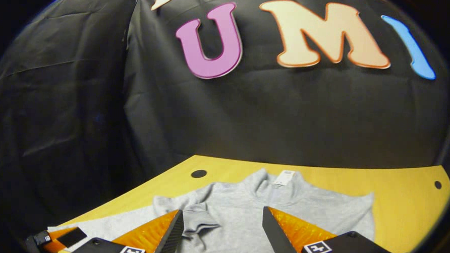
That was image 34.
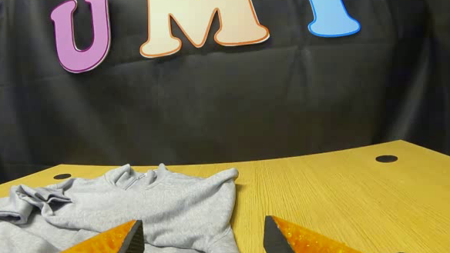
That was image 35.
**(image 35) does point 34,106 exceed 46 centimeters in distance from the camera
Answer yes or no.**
yes

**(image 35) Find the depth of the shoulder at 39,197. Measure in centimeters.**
about 35.9 centimeters

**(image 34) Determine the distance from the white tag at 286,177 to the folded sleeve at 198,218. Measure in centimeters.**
about 28.6 centimeters

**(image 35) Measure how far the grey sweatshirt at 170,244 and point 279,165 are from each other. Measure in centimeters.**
about 40.5 centimeters

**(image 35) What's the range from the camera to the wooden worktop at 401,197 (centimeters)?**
about 31.8 centimeters

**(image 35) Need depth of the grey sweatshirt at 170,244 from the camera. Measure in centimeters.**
about 28.2 centimeters

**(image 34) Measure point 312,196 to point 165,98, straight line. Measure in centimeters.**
about 75.4 centimeters

